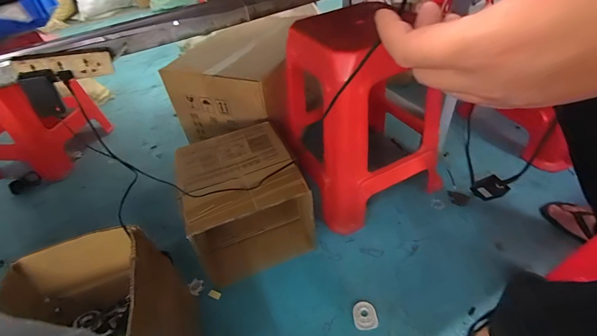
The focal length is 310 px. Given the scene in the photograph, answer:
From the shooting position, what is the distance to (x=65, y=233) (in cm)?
101.4

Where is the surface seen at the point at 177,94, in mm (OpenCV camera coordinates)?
(-387, -235, 1001)

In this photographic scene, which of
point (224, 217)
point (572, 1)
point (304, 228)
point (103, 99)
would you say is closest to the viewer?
point (572, 1)

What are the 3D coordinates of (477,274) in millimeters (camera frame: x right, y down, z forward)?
(415, 248, 725)

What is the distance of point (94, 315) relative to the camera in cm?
63.5

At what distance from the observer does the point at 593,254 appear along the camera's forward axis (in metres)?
0.513

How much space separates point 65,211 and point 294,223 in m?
0.798

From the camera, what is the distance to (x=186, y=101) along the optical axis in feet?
3.296

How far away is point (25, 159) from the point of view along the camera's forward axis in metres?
1.103

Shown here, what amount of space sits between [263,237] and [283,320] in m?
0.228

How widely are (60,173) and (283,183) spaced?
958mm

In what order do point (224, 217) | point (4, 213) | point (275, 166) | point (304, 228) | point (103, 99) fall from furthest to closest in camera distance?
1. point (103, 99)
2. point (4, 213)
3. point (304, 228)
4. point (275, 166)
5. point (224, 217)

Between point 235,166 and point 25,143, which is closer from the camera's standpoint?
point 235,166

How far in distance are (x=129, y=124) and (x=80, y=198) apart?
1.340 feet

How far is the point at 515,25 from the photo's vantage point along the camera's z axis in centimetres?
14.3

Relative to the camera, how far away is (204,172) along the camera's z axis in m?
0.756

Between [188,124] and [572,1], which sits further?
[188,124]

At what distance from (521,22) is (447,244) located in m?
0.754

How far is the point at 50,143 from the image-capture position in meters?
1.127

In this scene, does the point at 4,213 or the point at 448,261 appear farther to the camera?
the point at 4,213

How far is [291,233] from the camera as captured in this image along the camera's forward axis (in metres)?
0.861

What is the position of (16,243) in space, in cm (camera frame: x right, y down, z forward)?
(-87.4, 23.3, 97.0)

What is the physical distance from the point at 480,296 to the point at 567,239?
0.250 metres
